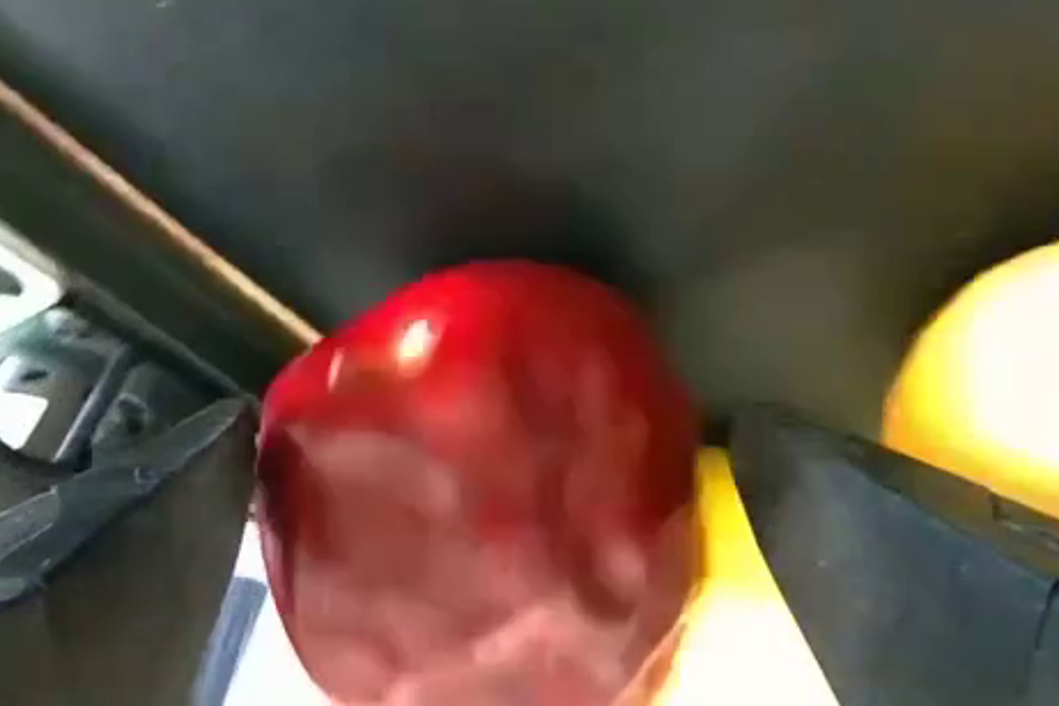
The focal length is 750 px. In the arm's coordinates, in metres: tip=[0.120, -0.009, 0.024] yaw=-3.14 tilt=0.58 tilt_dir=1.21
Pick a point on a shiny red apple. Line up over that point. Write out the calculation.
Shiny red apple: at (478, 481)
Going straight down, the gripper lands at: (497, 429)
Gap right in the image ≈ -0.001 m
Gap up in the image ≈ 0.011 m (as if seen from straight overhead; perspective puts the point's pixel below the landing spot)
Image right, in the arm's axes = (cos(yaw), sin(yaw)) = (cos(-3.14), sin(-3.14)) = (-1.000, -0.002)
Image up, in the arm's axes = (-sin(yaw), cos(yaw)) = (0.002, -1.000)
Move = gap right * image right + gap up * image up = -0.001 * (-1.000, -0.002) + 0.011 * (0.002, -1.000) = (0.001, -0.011) m
Target = tip + move = (0.120, -0.009) + (0.001, -0.011) = (0.121, -0.020) m
Distance to move = sqrt(0.001^2 + (-0.011)^2) = 0.011 m
Lined up before the move (within 0.02 m)? 0.011 < 0.02, so yes
